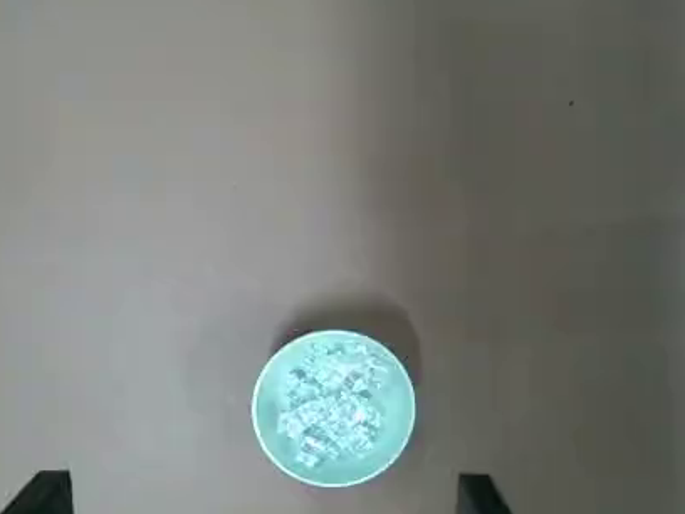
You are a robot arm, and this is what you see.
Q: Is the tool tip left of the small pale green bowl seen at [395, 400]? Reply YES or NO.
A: YES
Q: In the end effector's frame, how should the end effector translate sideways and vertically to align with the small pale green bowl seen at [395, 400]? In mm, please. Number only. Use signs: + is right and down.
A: 81, 112
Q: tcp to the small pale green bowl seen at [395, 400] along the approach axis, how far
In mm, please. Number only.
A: 397
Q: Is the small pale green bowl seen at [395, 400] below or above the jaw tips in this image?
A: above
